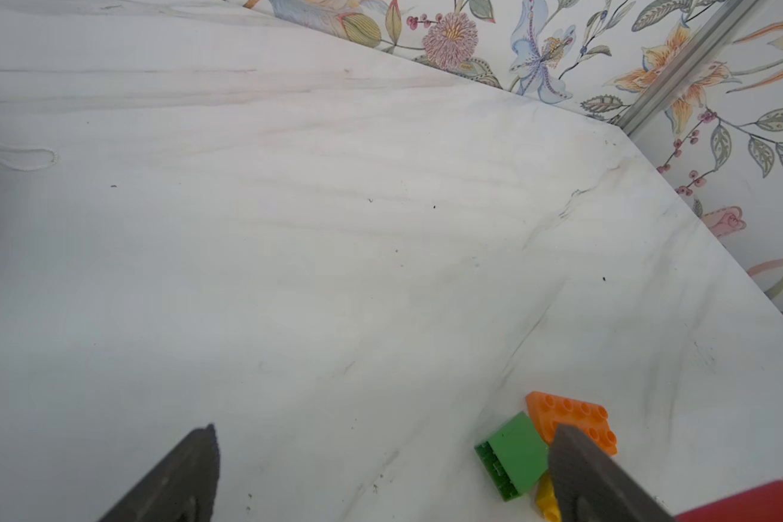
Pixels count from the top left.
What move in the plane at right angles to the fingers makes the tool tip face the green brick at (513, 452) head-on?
right by 3.0 inches, down by 5.2 inches
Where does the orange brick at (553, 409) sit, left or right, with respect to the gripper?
right
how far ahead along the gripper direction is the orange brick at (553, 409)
5.1 inches
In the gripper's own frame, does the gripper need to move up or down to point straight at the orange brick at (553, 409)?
down
